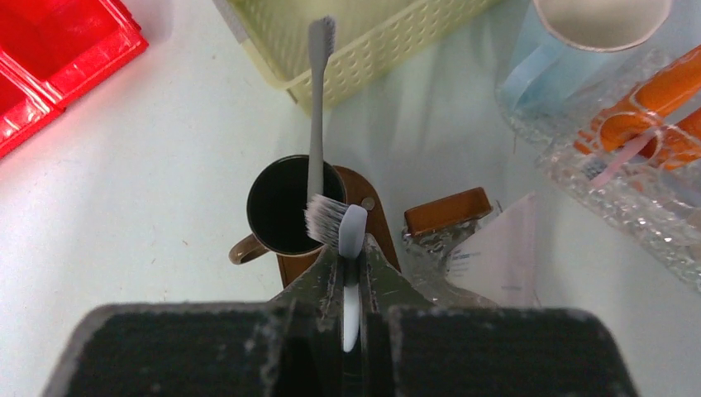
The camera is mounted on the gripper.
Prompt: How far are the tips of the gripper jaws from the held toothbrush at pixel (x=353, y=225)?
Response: ~0.038 m

